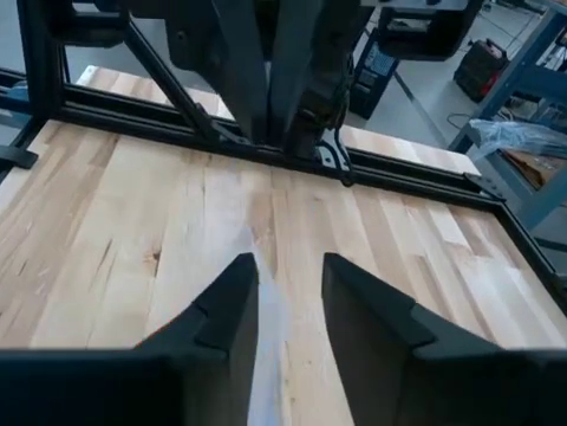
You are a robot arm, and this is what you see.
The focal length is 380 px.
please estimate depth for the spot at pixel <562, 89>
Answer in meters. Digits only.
1.764
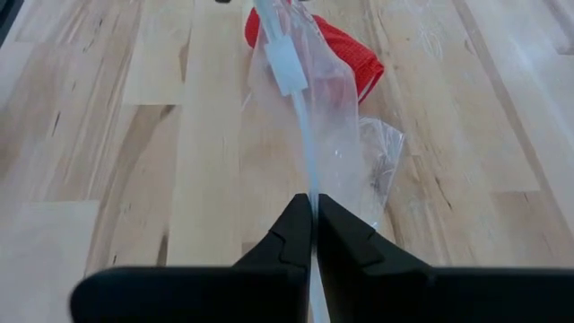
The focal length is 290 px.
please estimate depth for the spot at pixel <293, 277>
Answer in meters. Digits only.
0.036
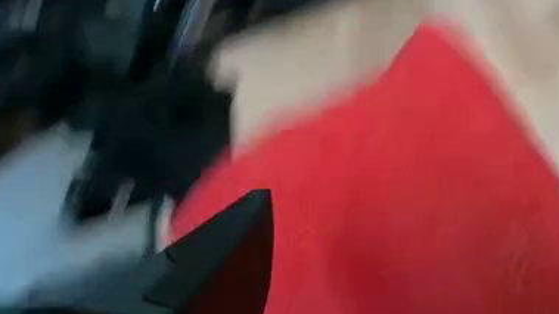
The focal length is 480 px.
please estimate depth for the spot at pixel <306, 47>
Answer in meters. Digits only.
0.621
